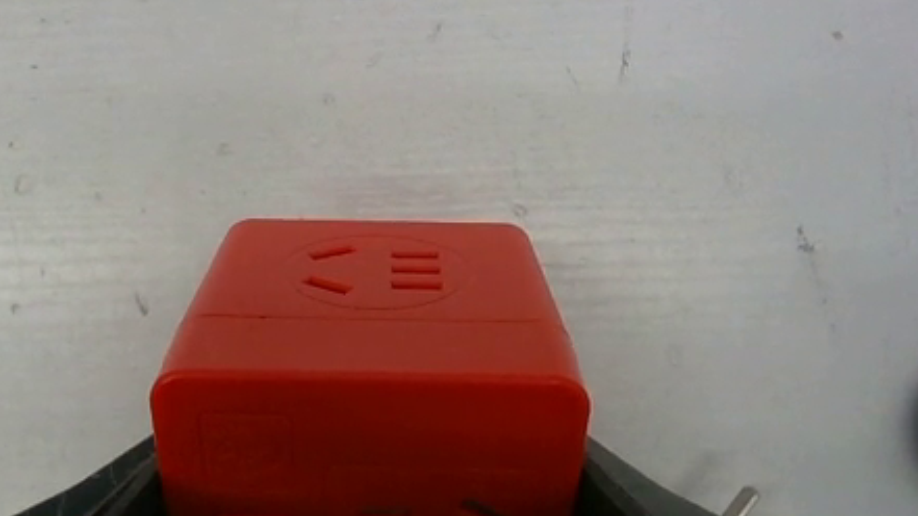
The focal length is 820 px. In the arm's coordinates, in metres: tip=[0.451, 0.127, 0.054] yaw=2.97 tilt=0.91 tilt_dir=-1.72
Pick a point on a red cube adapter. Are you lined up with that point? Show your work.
Red cube adapter: pixel (369, 398)
Where the gripper would land if lowered vertically: (371, 442)
Error right in the picture ≈ 0.002 m
Error up in the picture ≈ 0.010 m
Picture right, in the arm's axes = (cos(yaw), sin(yaw)) = (cos(2.97), sin(2.97)) = (-0.985, 0.171)
Picture up, in the arm's axes = (-sin(yaw), cos(yaw)) = (-0.171, -0.985)
Move = error right · picture right + error up · picture up = 0.002 · (-0.985, 0.171) + 0.010 · (-0.171, -0.985) = (-0.004, -0.010) m
Target = tip + move = (0.451, 0.127) + (-0.004, -0.010) = (0.447, 0.117) m
Distance to move = √((-0.004)² + (-0.010)²) = 0.011 m
Lined up (within 0.02 m)? 0.011 < 0.02, so yes
